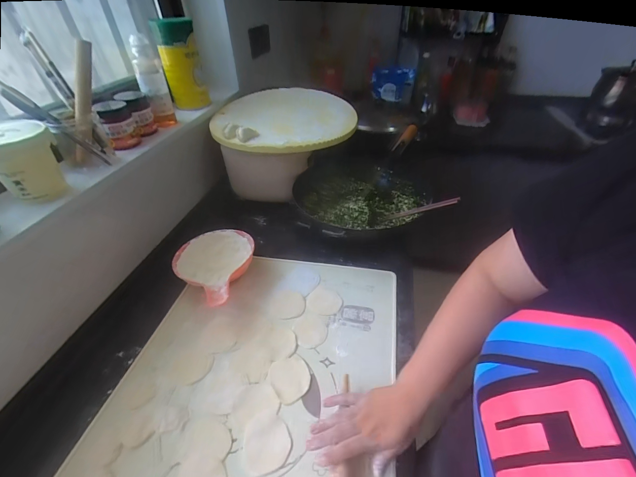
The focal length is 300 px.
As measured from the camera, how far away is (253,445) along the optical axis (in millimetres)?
426

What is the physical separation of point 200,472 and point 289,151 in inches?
23.61

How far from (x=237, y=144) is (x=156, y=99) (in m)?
0.23

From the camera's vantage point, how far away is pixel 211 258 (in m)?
0.67

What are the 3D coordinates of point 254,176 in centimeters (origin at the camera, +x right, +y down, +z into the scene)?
(-17.0, -16.5, 81.7)

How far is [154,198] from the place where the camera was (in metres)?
0.85

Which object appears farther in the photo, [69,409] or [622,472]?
[69,409]

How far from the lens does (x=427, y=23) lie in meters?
1.38

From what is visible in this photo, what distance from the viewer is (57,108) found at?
0.58 meters

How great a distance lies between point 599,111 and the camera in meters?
1.31

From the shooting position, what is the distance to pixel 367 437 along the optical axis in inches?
15.23

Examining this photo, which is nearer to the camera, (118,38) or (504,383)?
(504,383)

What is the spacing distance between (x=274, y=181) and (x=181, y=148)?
0.873 ft

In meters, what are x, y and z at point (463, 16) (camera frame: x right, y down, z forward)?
(0.590, -0.901, 1.237)

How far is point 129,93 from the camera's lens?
72.2 centimetres

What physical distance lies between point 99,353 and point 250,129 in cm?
56.5

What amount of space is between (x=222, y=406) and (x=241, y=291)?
0.23 meters

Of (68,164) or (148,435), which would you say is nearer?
(148,435)

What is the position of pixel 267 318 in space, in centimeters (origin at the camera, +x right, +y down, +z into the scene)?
(-9.7, 15.5, 58.7)

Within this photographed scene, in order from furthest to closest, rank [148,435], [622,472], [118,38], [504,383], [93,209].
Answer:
1. [118,38]
2. [93,209]
3. [148,435]
4. [504,383]
5. [622,472]

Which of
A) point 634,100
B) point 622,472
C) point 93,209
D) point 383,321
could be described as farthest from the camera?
point 634,100

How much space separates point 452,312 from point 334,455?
0.763 feet

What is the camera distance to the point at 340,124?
983 mm
